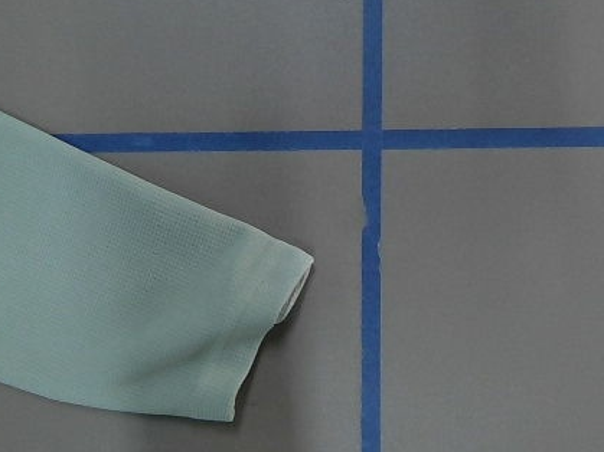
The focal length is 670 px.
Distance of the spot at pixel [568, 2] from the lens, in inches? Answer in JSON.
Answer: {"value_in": 13.2}
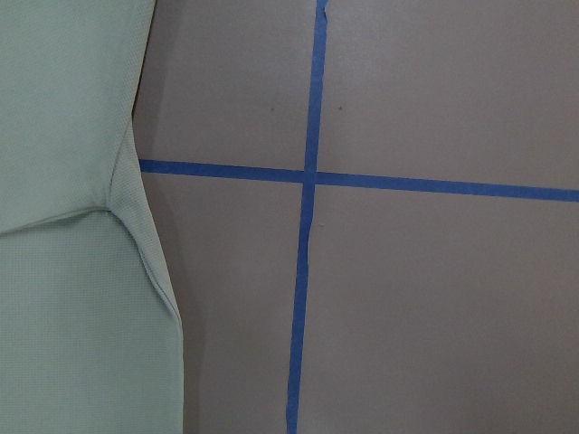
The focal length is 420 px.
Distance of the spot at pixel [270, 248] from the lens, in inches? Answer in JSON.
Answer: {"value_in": 13.2}
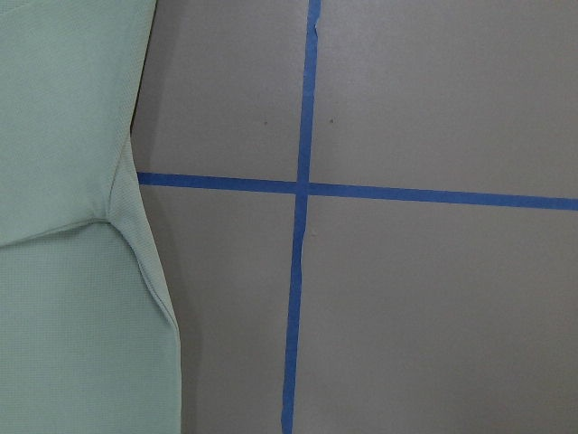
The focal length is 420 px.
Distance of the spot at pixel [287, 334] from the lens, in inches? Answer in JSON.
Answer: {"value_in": 13.6}
